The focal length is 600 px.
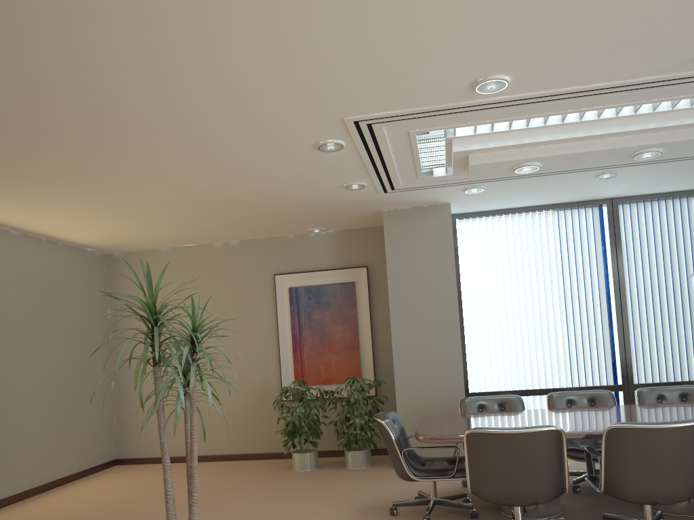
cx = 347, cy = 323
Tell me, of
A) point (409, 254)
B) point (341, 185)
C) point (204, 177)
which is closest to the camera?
point (204, 177)

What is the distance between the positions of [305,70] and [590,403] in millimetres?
4308

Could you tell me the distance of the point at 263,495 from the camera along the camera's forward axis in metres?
6.08

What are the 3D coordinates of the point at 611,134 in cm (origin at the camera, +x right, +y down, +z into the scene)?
(203, -145, 458)

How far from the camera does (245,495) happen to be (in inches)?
243

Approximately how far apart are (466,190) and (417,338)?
5.76ft

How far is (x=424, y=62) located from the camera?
3.41 metres

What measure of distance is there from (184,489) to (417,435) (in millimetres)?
3285

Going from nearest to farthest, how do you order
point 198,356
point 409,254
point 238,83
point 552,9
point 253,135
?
point 552,9
point 238,83
point 253,135
point 409,254
point 198,356

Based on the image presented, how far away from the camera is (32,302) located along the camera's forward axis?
7.06 meters

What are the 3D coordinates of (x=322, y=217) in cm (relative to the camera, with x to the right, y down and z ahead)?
(-30, -128, 720)

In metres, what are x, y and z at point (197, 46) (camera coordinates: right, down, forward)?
(-0.77, -1.42, 3.07)

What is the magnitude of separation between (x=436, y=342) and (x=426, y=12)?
4410 millimetres

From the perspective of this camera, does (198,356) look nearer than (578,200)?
No

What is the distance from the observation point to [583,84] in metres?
3.86

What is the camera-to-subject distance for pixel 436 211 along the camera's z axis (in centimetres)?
695

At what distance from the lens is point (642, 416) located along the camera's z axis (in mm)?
4713

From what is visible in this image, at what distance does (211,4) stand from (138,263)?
250 inches

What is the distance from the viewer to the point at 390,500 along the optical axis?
18.3ft

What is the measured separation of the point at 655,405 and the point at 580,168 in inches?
92.0

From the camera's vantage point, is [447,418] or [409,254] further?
[409,254]

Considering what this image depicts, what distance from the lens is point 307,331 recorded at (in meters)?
8.08

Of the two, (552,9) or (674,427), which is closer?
(552,9)
